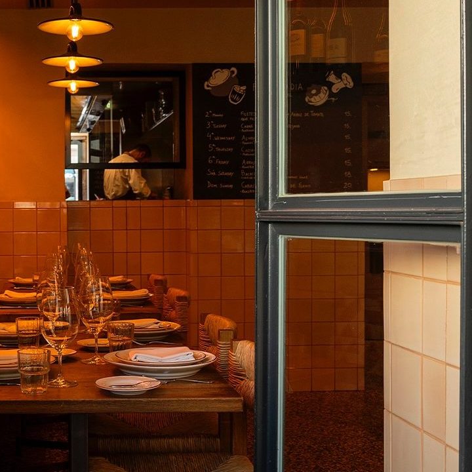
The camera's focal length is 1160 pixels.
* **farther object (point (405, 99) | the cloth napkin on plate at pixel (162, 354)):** the cloth napkin on plate at pixel (162, 354)
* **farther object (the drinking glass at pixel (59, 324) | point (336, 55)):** the drinking glass at pixel (59, 324)
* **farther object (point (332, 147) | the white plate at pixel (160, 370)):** the white plate at pixel (160, 370)
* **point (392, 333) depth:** 2.04m
